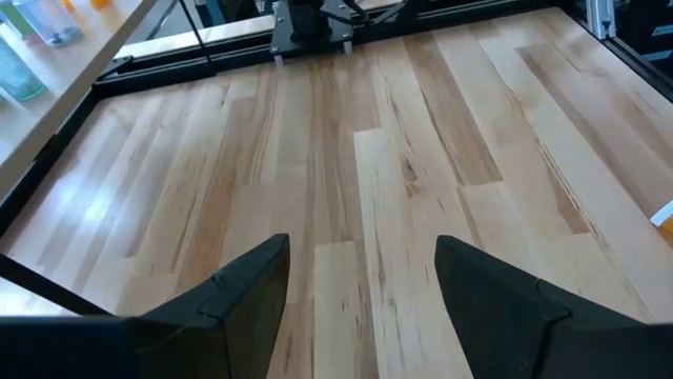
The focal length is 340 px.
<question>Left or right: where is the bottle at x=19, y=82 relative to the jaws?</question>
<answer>Left</answer>
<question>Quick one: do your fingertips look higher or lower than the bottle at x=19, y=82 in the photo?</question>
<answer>Lower</answer>
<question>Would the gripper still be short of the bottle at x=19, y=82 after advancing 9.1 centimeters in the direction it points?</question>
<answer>Yes</answer>
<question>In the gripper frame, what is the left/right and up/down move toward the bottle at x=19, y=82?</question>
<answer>Left: 25.0 centimeters; up: 4.6 centimeters</answer>
